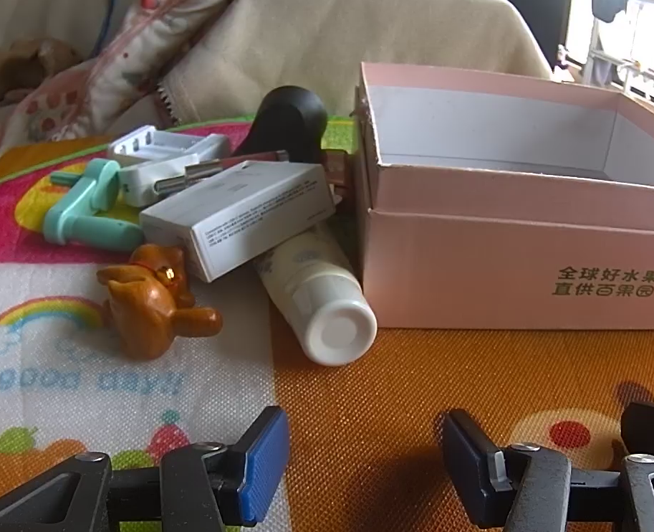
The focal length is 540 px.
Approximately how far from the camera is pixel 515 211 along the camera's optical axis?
183 mm

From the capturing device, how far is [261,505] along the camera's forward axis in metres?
0.106

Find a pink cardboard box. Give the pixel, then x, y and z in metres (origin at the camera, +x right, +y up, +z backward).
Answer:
(569, 260), at (0.092, 0.003, -0.191)

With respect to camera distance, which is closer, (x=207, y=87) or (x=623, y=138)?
(x=623, y=138)

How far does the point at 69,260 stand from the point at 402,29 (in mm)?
336

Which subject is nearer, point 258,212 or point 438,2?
point 258,212

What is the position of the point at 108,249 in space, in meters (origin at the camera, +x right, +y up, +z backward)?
(-0.110, 0.009, -0.254)

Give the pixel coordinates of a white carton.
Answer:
(239,217)

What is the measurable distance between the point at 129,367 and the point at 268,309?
62 mm

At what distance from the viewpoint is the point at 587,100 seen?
1.117ft

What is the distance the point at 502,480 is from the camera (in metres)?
0.094

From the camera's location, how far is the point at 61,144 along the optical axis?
16.60 inches

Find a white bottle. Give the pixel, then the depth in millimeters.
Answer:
(321, 300), 181 millimeters

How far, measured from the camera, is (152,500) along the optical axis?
0.091 meters

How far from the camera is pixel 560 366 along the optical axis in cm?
19.1

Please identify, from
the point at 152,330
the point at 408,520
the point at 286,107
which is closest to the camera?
the point at 408,520

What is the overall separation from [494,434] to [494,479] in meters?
0.075

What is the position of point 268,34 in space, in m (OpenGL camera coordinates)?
(-0.051, 0.194, -0.421)

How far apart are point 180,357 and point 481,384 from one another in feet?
0.363

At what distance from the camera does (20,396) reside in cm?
16.7
